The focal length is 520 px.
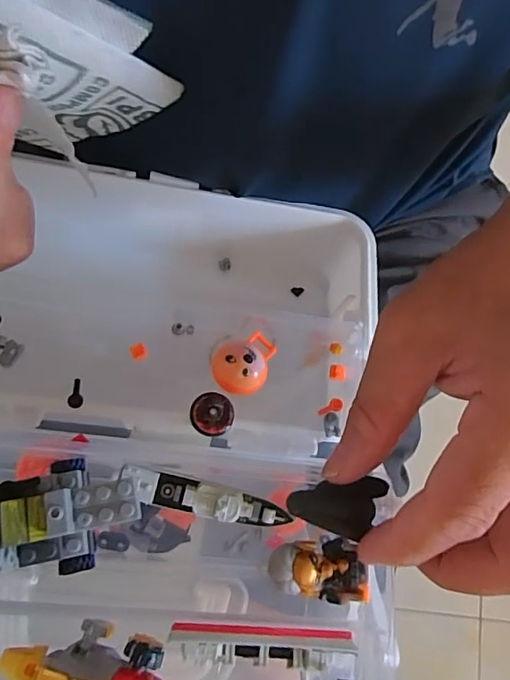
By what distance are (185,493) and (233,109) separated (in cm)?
18.1

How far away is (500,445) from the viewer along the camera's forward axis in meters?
0.160

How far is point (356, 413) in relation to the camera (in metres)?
0.208

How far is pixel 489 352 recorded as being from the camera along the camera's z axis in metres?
0.170

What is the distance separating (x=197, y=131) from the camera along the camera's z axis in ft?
0.915

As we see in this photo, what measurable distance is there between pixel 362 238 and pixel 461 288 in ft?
0.544

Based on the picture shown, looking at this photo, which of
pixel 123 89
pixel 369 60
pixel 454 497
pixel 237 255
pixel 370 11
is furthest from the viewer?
pixel 237 255

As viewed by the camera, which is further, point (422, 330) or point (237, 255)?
point (237, 255)

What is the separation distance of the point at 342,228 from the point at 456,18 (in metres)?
0.162

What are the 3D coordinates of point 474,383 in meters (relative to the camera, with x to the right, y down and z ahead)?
(0.073, 0.015, 0.173)

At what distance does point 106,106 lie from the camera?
264mm

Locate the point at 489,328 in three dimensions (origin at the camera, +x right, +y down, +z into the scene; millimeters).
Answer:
(78, -4, 174)

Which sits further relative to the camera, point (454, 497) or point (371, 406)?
point (371, 406)

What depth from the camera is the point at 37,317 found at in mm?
332

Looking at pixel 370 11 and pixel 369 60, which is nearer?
pixel 370 11

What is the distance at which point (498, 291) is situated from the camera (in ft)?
0.587

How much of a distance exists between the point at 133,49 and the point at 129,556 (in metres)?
0.234

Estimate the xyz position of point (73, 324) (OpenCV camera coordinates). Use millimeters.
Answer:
(-122, -10, 349)

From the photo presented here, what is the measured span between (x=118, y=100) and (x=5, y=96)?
9.0 cm

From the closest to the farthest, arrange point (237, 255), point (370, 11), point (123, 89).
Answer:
point (370, 11) → point (123, 89) → point (237, 255)

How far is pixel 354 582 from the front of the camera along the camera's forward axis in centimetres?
21.7

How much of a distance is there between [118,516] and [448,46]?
22.8cm

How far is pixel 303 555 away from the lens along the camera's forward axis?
8.47 inches
